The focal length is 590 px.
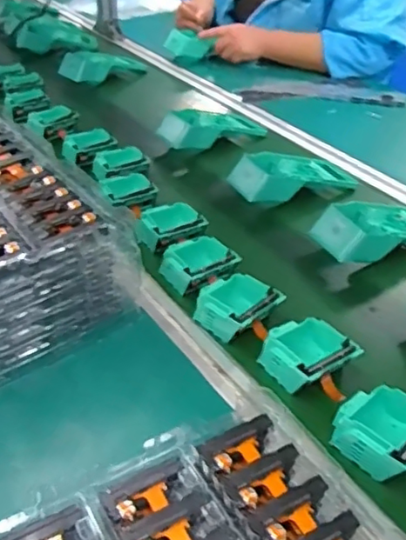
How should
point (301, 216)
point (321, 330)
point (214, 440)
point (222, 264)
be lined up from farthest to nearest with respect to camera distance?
point (301, 216) > point (222, 264) > point (321, 330) > point (214, 440)

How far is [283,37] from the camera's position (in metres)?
1.37

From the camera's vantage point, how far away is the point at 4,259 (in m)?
0.54

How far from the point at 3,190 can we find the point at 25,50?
881mm

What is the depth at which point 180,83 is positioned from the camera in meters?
1.34

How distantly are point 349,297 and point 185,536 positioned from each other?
42.3cm

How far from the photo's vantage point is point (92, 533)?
0.40m

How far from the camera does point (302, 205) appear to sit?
895 mm

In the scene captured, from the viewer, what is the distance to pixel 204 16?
1430 mm

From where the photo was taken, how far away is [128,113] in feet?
4.52

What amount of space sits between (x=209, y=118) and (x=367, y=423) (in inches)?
28.34

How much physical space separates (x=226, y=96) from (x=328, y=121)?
21.2 centimetres

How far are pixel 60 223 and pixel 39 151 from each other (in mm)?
167

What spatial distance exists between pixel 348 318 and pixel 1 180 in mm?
435

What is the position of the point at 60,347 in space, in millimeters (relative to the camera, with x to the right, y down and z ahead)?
(-151, 82, 613)

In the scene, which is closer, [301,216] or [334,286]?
[334,286]

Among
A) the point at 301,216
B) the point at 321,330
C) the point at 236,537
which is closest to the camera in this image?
the point at 236,537

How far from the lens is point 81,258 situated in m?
0.58

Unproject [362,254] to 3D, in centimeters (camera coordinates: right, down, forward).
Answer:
(20.0, -1.9, 76.8)

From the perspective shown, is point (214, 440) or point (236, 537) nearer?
point (236, 537)

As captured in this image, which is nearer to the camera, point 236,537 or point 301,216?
point 236,537

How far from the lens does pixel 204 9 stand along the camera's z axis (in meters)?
1.45

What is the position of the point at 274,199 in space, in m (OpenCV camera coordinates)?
(0.104, -0.102, 0.882)
